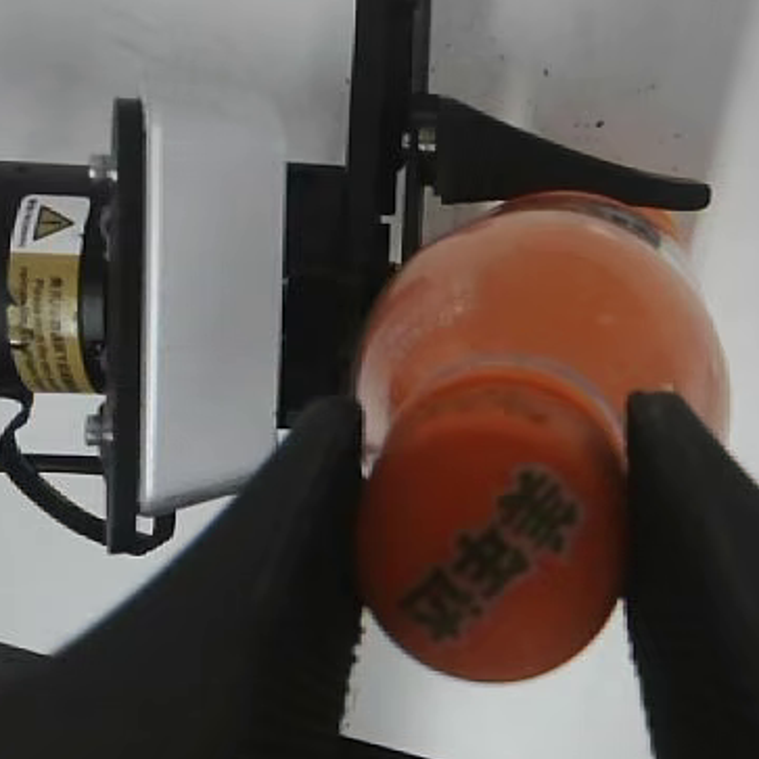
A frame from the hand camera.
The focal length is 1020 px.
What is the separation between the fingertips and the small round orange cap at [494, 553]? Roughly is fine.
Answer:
0.02 m
